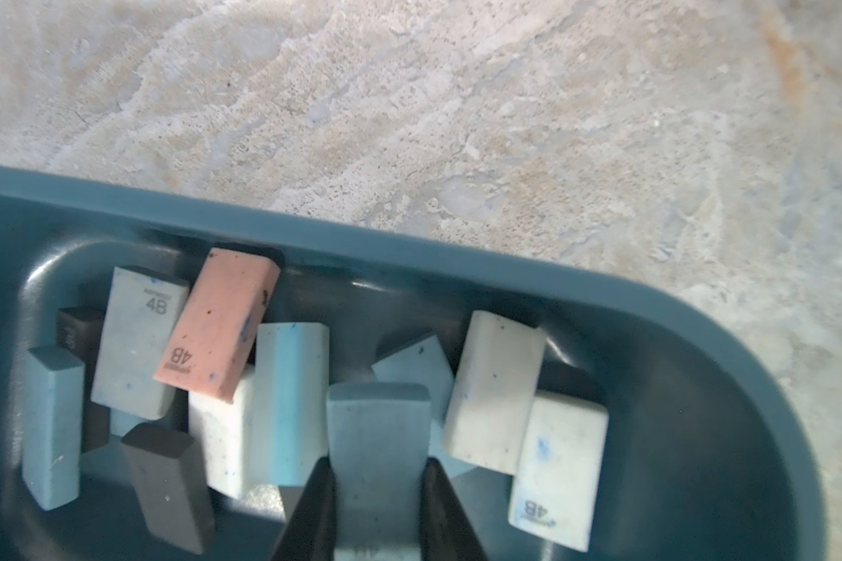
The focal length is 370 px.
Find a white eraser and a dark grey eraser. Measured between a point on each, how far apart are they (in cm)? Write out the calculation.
White eraser: at (562, 452), depth ≈ 12.0 cm
Dark grey eraser: at (163, 454), depth ≈ 11.9 cm
Gap across the image ≈ 13.0 cm
Depth gap = 12.0 − 11.9 = 0.1 cm
Straight-line distance = √(gap across the image² + depth gap²) = √(13.0² + 0.1²) = 13.0 cm
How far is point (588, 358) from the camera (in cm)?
12.3
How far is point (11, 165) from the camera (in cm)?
14.5
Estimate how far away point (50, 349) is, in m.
0.126
